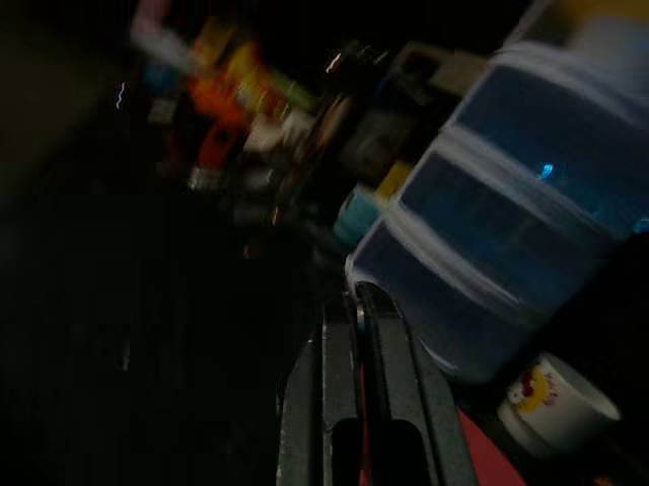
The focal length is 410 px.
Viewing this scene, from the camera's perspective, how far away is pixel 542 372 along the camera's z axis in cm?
41.8

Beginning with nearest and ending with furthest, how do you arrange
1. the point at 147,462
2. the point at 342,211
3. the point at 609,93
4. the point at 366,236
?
the point at 147,462, the point at 609,93, the point at 366,236, the point at 342,211

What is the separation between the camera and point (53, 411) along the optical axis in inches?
7.49

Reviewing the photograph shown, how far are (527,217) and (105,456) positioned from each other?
395mm

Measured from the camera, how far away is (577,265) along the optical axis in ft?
1.382

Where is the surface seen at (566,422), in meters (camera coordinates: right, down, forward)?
(0.229, 0.180, 0.383)

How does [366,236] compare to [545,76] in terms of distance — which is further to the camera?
[366,236]

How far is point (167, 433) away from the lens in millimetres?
214

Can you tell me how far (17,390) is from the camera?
190mm

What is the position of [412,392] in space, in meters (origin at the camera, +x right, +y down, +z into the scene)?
(0.016, 0.028, 0.071)

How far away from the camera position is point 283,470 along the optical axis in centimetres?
6.3

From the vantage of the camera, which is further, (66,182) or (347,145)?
(347,145)

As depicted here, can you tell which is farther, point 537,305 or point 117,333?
point 537,305

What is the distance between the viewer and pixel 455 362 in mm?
450

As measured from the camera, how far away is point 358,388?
7.2 centimetres

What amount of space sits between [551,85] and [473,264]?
191 mm

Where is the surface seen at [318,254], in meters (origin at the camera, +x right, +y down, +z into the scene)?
(-0.006, 0.031, 0.587)

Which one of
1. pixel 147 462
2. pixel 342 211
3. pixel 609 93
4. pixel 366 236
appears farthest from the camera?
pixel 342 211

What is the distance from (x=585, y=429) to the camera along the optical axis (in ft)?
1.235

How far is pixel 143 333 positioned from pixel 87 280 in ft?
0.191

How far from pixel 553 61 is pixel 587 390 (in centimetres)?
33.4

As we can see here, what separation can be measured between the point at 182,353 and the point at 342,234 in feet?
1.317

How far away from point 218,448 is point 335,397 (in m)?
0.185
